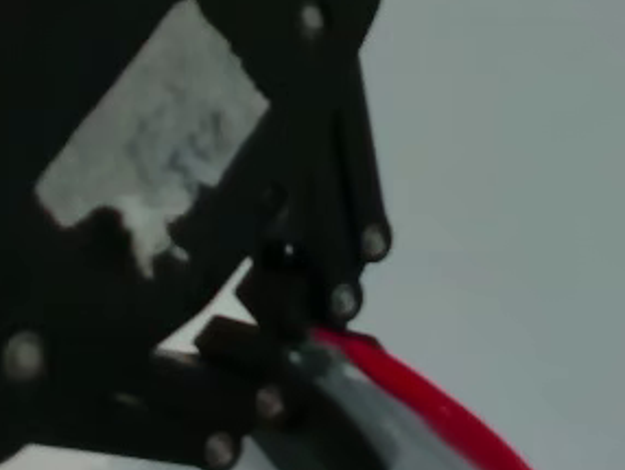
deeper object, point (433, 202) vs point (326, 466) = point (433, 202)
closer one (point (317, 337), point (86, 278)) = point (86, 278)
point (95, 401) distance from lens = 14 cm
